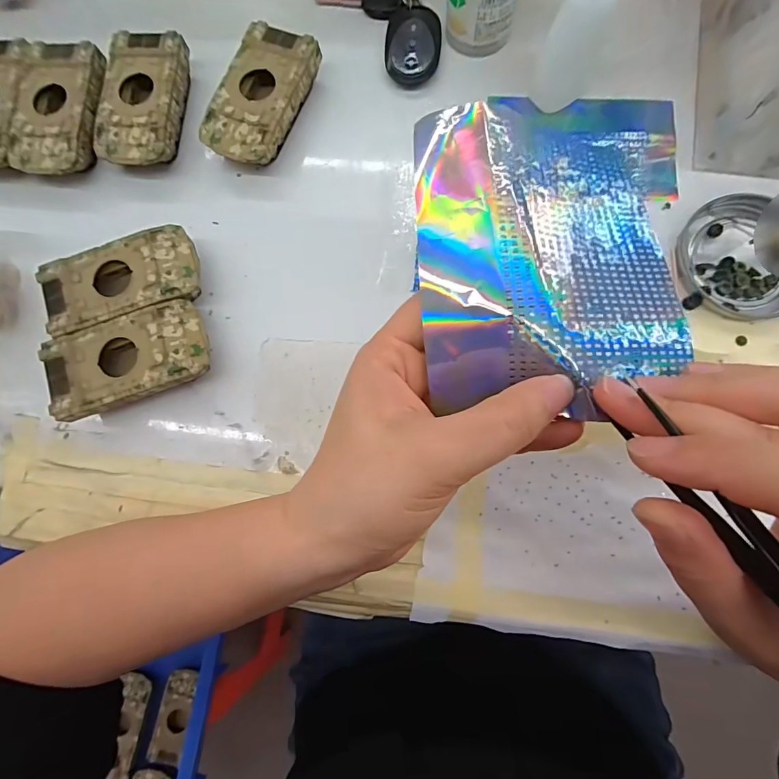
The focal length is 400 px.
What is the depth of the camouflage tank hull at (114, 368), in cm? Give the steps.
Edges: (48, 386), (206, 331)
True size ≈ 10.5 cm
Apparent size = √((206 − 48)² + (386 − 331)²) = 167 px
Depth = focal length × true size ÷ apparent size = 400 × 10.5 ÷ 167 = 25.1 cm
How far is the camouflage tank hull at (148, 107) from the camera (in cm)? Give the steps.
Edges: (154, 33), (130, 165)
True size ≈ 9.4 cm
Apparent size = √((154 − 130)² + (165 − 33)²) = 134 px
Depth = focal length × true size ÷ apparent size = 400 × 9.4 ÷ 134 = 28.1 cm
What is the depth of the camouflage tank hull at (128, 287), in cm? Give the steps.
Edges: (43, 299), (198, 257)
True size ≈ 10.4 cm
Apparent size = √((198 − 43)² + (299 − 257)²) = 161 px
Depth = focal length × true size ÷ apparent size = 400 × 10.4 ÷ 161 = 25.8 cm
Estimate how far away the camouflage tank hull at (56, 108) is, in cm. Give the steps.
Edges: (62, 44), (48, 175)
True size ≈ 9.4 cm
Apparent size = √((62 − 48)² + (175 − 44)²) = 132 px
Depth = focal length × true size ÷ apparent size = 400 × 9.4 ÷ 132 = 28.5 cm
